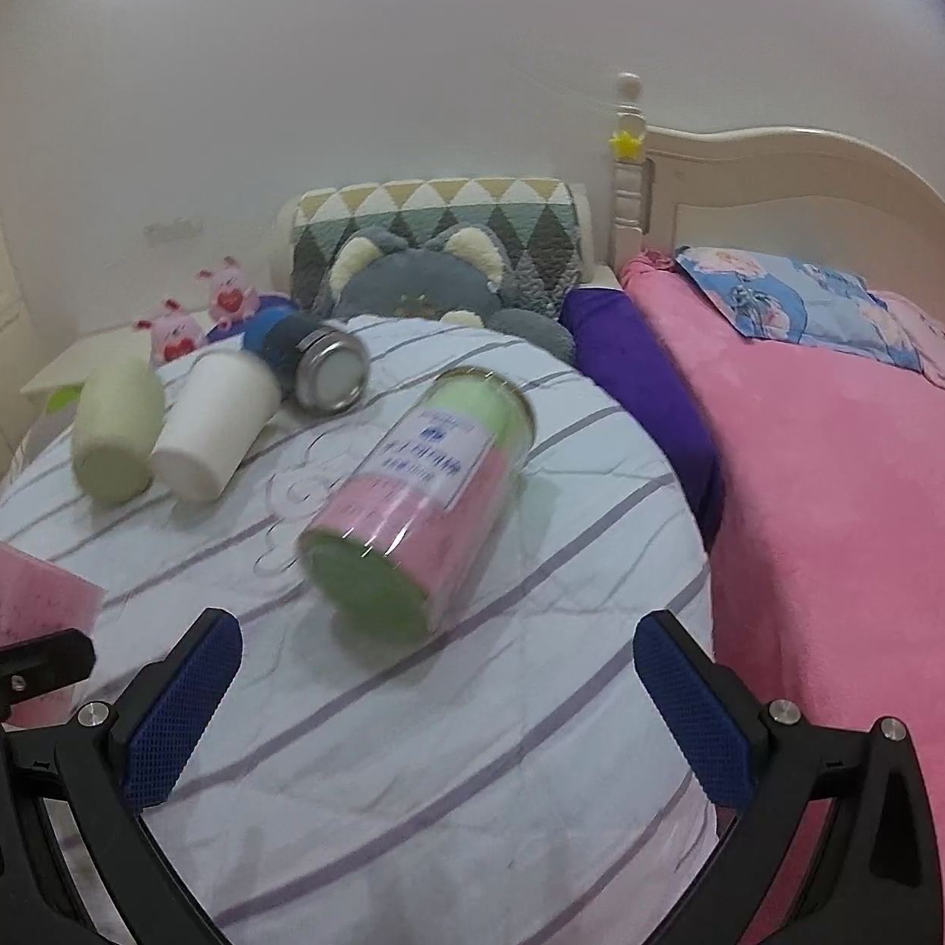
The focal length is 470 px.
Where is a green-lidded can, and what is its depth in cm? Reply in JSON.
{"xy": [395, 539], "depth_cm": 16.5}
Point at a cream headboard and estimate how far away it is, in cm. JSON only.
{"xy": [733, 195], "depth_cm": 83.8}
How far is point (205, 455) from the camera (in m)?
0.252
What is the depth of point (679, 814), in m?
0.124
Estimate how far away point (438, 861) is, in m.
0.123
